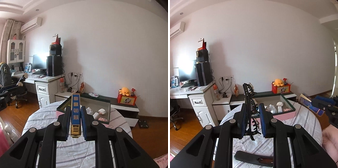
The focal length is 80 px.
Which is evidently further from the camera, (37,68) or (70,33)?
(37,68)

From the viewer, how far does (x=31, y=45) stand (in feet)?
5.467

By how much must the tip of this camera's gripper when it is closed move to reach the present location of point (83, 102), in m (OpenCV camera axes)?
(0.009, 0.092, 0.448)

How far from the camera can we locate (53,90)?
4.155ft

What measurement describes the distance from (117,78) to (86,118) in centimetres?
141.0

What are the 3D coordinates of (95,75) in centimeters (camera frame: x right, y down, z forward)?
(20.2, -15.9, 144.2)

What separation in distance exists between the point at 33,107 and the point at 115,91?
5.692ft

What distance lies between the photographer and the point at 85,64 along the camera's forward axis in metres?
1.444

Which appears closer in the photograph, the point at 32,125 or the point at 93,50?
the point at 32,125

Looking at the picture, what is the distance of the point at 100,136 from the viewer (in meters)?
0.053

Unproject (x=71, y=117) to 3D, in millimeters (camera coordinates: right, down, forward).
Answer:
(-15, 41, 92)

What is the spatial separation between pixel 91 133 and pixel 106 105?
50.9 cm

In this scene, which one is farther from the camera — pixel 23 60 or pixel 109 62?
pixel 23 60

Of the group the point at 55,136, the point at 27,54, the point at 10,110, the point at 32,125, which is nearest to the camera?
the point at 55,136

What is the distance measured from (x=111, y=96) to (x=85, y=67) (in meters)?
0.719

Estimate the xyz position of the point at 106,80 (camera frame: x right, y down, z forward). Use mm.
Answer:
(400, -64, 1410)

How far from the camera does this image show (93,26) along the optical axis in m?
1.225

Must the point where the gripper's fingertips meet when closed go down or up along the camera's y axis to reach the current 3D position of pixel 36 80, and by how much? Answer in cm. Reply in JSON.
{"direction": "up", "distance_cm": 11.6}

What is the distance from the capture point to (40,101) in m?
1.250

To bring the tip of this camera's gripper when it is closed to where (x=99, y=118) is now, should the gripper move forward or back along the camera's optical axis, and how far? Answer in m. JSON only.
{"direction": "forward", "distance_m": 0.243}

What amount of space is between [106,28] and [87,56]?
2.311 ft

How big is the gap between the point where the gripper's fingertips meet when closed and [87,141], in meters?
0.236

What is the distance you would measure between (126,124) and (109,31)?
1.461 meters

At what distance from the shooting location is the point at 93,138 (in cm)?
5.9

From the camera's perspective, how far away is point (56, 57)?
1257 mm

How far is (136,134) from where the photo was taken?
0.940 m

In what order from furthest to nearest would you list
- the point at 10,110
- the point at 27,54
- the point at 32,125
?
the point at 27,54 > the point at 10,110 > the point at 32,125
